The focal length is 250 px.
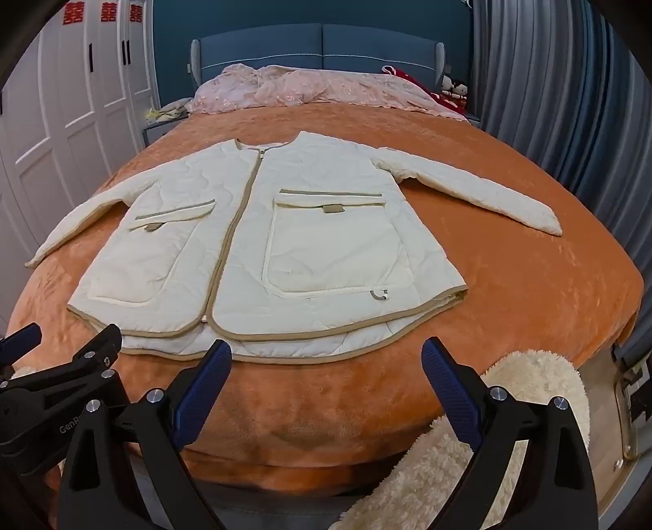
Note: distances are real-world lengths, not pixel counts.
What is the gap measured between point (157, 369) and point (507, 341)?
381mm

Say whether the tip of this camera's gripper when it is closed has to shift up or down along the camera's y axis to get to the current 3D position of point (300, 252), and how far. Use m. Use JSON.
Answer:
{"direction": "up", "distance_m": 0.061}

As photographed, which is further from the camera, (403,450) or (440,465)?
(403,450)

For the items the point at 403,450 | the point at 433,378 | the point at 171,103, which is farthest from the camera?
the point at 171,103

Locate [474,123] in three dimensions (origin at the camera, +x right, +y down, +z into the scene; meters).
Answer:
(1.265, -1.289, 1.606)

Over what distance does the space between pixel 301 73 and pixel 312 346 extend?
5.397 ft

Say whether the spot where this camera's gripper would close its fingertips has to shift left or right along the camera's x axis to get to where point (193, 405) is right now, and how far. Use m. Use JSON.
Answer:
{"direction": "left", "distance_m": 0.048}

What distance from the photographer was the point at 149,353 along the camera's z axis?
0.668 ft

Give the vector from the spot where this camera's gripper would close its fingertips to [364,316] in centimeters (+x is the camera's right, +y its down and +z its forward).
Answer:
(3.5, 0.3, 10.6)

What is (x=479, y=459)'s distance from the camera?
0.044 metres

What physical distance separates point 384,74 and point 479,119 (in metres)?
1.035

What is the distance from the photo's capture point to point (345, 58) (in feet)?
4.437

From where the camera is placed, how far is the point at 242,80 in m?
1.143

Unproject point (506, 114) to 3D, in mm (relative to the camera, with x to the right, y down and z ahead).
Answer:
(1367, -1218, 1269)

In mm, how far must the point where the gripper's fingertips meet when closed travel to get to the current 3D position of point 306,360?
97

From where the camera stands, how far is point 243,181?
445 mm

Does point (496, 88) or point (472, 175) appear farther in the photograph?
point (496, 88)

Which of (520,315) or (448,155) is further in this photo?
(448,155)

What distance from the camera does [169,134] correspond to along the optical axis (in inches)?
34.51

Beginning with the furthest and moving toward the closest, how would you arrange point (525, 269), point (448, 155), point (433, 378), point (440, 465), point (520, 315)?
point (448, 155) > point (525, 269) > point (520, 315) > point (440, 465) > point (433, 378)

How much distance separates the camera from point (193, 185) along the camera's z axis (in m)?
0.439

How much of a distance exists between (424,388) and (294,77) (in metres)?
1.665

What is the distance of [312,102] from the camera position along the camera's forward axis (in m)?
1.195

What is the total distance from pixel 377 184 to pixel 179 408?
16.83 inches

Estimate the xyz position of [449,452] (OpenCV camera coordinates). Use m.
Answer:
(0.095, 0.136, 0.143)

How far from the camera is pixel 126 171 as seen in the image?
585 millimetres

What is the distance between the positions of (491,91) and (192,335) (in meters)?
2.436
